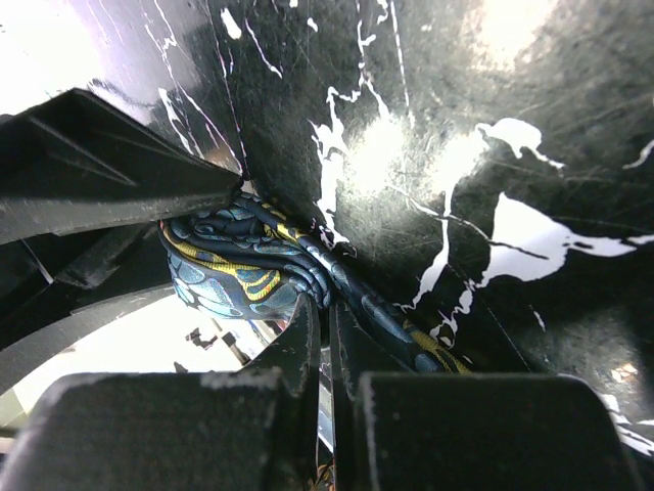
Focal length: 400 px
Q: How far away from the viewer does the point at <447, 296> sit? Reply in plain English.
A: Depth: 9.6cm.
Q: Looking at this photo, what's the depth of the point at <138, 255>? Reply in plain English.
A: Somewhere near 18.7cm.
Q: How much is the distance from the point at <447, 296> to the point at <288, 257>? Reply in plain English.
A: I get 6.0cm.
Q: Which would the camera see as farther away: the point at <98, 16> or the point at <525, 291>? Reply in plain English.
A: That's the point at <98, 16>.
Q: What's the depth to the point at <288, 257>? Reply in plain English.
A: Around 13.8cm.
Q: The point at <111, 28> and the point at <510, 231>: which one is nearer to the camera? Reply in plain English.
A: It's the point at <510, 231>.
